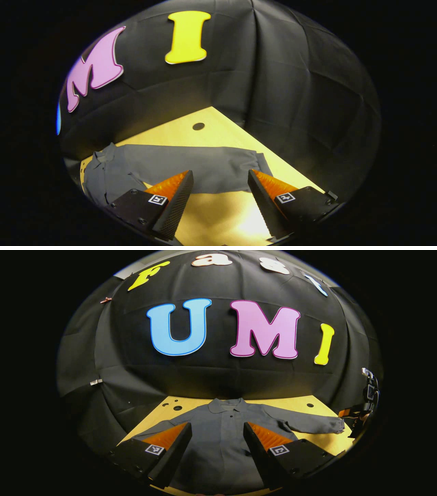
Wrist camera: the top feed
Judge whether the outstretched sleeve near (191,166) lies more than 0.5 m away from the camera. Reply YES or NO.
Answer: NO
Guess how far pixel (264,91) is from the lens. No need to be exact.
Answer: The distance between the lens and pixel (264,91) is 0.48 m.
distance camera pixel (287,85)
No need to be exact.
Answer: From the viewpoint of this photo, pixel (287,85) is 0.40 m away.
From the viewpoint of this shot, is pixel (197,124) under 0.35 m away? Reply YES or NO.
Answer: NO
Pixel (288,85) closer than pixel (259,115)? Reply YES or NO.
Answer: YES
